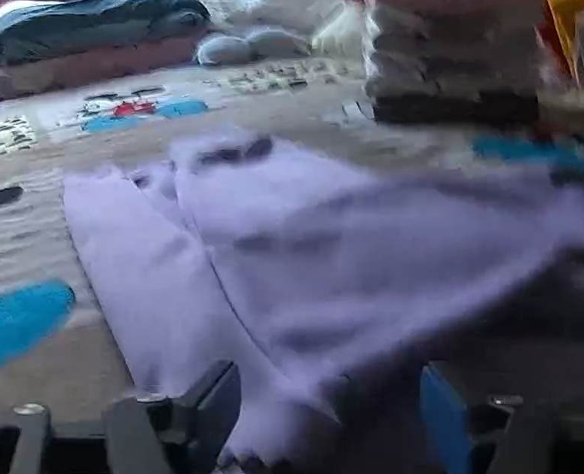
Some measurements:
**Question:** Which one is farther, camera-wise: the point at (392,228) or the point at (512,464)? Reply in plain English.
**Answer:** The point at (392,228) is further.

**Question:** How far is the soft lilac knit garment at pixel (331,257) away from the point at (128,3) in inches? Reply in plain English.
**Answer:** Looks like 49.0 inches.

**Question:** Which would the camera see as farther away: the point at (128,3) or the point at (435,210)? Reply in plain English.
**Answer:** The point at (128,3) is the farther one.

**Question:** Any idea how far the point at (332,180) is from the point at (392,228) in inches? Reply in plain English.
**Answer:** It comes to 3.8 inches.

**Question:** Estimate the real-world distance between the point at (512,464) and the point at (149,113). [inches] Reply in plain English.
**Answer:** Just about 30.4 inches.

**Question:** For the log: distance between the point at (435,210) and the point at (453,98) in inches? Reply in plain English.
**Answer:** Roughly 13.7 inches.

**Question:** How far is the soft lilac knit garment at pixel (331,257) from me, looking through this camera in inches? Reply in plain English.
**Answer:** It's about 11.3 inches away.

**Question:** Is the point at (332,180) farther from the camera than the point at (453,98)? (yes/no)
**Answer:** No

